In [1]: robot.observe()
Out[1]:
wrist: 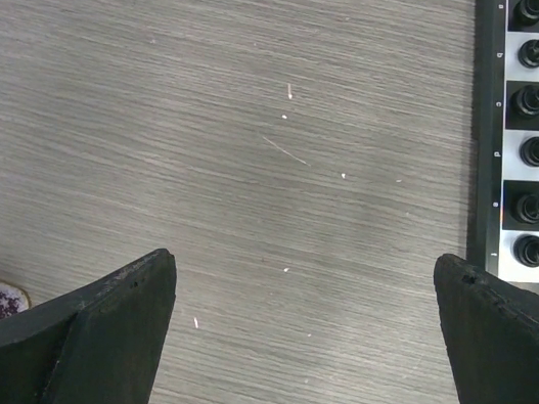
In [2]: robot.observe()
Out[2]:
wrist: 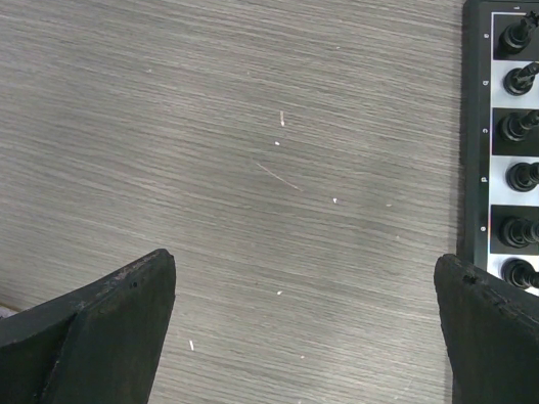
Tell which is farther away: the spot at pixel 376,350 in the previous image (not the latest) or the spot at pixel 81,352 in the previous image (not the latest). the spot at pixel 376,350 in the previous image (not the latest)
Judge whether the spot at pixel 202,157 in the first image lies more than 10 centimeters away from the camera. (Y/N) Y
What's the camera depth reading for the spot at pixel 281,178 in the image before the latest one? It's 30 centimeters away.
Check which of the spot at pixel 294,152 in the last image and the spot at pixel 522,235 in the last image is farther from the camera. The spot at pixel 294,152 in the last image, I'd say.
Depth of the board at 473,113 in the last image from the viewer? The depth is 28 centimeters.
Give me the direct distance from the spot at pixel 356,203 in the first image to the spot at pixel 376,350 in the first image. 10 centimeters or so.
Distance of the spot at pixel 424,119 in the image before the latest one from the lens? Estimated at 29 centimeters.
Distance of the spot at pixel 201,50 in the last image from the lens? Maybe 32 centimeters.
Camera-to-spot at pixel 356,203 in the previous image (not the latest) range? Close to 29 centimeters.
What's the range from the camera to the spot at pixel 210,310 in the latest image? The camera is 30 centimeters from the spot at pixel 210,310 in the latest image.
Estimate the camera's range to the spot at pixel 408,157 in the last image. 29 centimeters or so.
